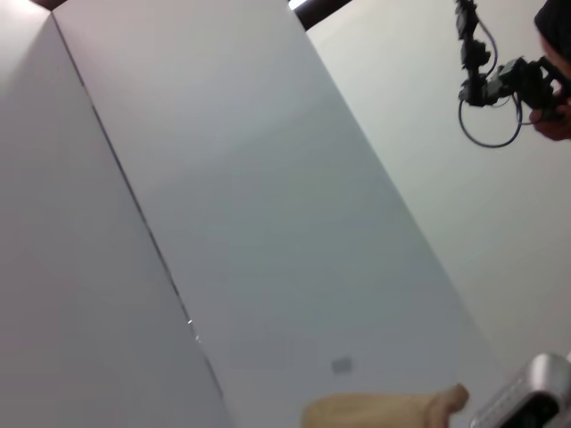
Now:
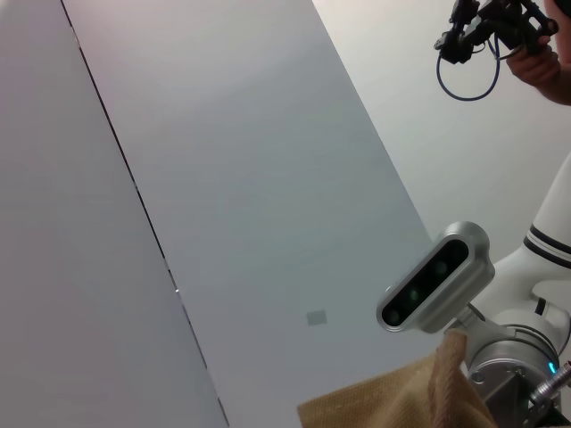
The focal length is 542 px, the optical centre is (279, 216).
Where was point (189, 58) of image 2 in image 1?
[203, 113]
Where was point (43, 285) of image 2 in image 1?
[72, 349]
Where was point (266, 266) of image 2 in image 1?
[287, 315]
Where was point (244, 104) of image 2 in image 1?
[259, 156]
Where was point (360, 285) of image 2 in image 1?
[383, 332]
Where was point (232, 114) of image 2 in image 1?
[247, 166]
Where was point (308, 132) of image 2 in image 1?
[323, 181]
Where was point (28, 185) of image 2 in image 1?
[54, 249]
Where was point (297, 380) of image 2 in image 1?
out of view
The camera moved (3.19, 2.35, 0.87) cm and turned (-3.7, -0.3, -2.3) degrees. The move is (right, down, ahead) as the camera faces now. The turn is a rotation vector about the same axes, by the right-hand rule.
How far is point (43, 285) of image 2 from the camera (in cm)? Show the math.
In image 1: (72, 349)
Lens distortion: small
Without the rotation = (72, 349) rotated by (3.7, 0.3, 2.3) degrees = (74, 304)
Disparity in x = 74 − 43 = 31 px
Pixels from centre = 74 − 279 = -205 px
Depth = (focal length × move right − pixels from centre × move ahead) / disparity = (542 × 3.19 − (-205) × 0.87) / 31 = (1728.98 − (-178.35)) / 31 = 1907.33 / 31 = 61.5 cm
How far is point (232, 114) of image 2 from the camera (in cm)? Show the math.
In image 1: (247, 166)
Lens distortion: small
Without the rotation = (247, 166) rotated by (3.7, 0.3, 2.3) degrees = (252, 129)
Disparity in x = 252 − 232 = 20 px
Pixels from centre = 252 − 279 = -27 px
Depth = (focal length × move right − pixels from centre × move ahead) / disparity = (542 × 3.19 − (-27) × 0.87) / 20 = (1728.98 − (-23.49)) / 20 = 1752.47 / 20 = 87.6 cm
